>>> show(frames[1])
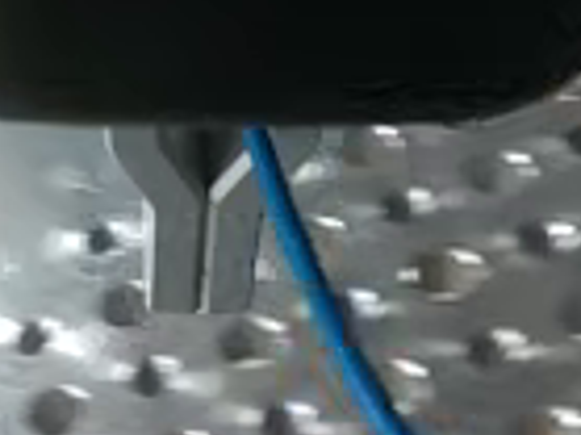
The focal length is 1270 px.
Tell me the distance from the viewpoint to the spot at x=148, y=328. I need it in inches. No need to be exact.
about 7 inches
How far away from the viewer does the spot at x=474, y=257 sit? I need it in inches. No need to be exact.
about 7 inches
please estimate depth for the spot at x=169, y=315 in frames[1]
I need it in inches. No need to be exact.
about 7 inches
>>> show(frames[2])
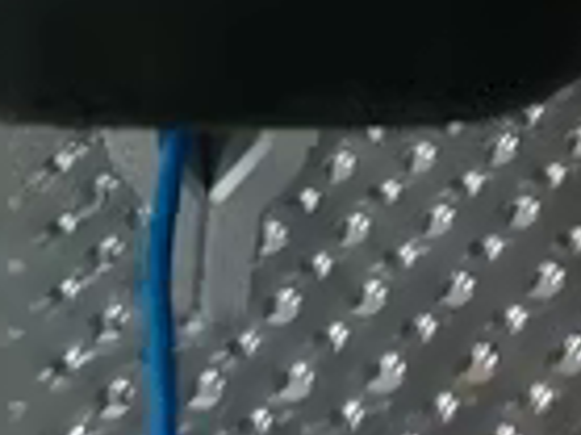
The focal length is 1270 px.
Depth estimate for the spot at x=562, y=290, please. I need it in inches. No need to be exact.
about 12 inches
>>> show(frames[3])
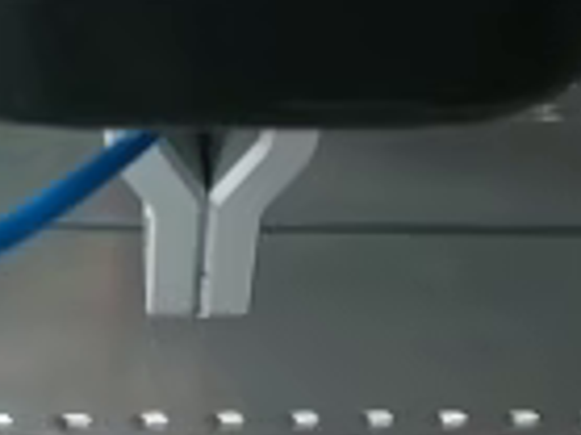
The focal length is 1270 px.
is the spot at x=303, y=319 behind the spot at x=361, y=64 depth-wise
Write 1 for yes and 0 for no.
1
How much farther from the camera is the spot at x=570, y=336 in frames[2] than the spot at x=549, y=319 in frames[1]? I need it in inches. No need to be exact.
5 inches
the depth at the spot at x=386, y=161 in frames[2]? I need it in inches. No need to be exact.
about 13 inches
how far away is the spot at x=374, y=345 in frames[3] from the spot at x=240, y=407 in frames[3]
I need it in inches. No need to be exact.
about 2 inches
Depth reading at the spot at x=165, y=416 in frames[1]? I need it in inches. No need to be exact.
about 7 inches
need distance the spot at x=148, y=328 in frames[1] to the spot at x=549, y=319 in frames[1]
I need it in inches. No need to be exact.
about 2 inches
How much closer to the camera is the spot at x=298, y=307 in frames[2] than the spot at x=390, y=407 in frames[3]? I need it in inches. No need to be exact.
2 inches
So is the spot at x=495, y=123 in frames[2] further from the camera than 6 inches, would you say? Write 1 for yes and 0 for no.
1
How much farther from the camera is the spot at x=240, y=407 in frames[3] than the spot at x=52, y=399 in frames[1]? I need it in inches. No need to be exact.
6 inches
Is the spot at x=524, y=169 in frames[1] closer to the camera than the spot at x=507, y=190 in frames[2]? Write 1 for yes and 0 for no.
1
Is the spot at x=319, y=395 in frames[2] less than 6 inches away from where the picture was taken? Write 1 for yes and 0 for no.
0
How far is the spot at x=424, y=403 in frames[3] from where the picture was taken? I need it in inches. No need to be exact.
about 14 inches
